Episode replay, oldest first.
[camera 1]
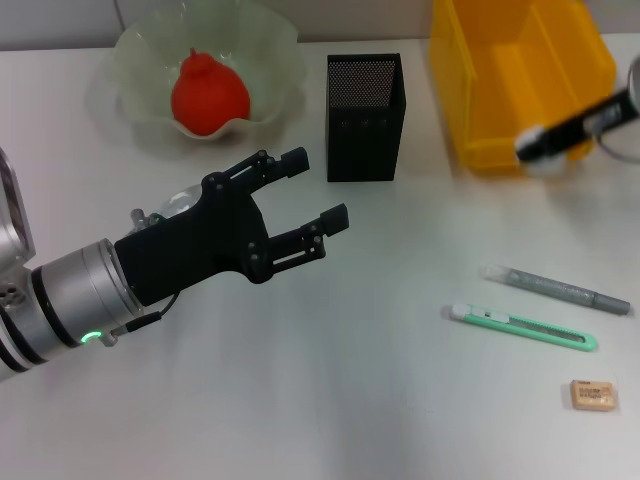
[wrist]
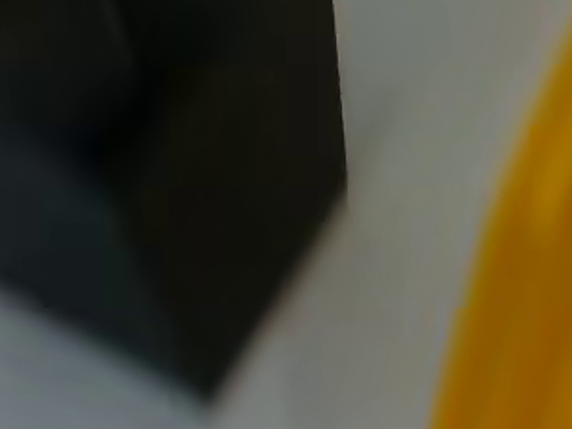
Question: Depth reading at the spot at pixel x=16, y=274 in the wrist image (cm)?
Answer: 28.6 cm

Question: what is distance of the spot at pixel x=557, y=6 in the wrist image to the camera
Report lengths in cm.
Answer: 34.0 cm

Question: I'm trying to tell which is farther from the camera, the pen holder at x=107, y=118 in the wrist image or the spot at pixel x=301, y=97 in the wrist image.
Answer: The pen holder at x=107, y=118 in the wrist image

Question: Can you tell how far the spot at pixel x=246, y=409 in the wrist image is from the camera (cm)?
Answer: 29.5 cm

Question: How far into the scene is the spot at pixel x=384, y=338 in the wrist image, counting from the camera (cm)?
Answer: 29.9 cm

